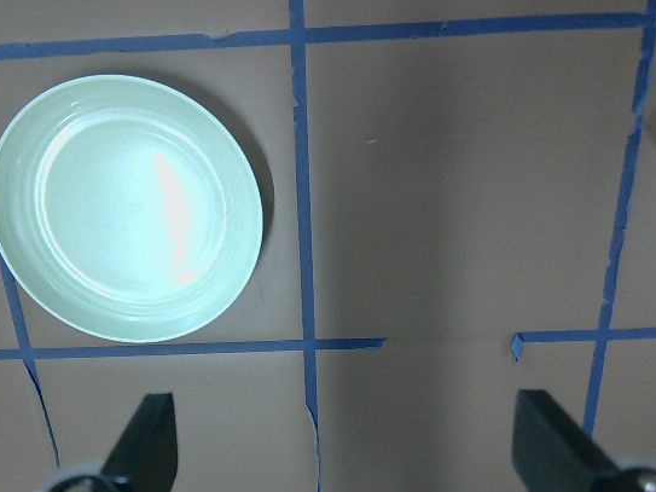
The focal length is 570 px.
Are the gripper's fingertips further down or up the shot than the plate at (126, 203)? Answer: down
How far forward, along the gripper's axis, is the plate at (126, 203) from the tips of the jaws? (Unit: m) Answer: 0.273 metres
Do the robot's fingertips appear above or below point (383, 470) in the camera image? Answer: above
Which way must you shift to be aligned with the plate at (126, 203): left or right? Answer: left
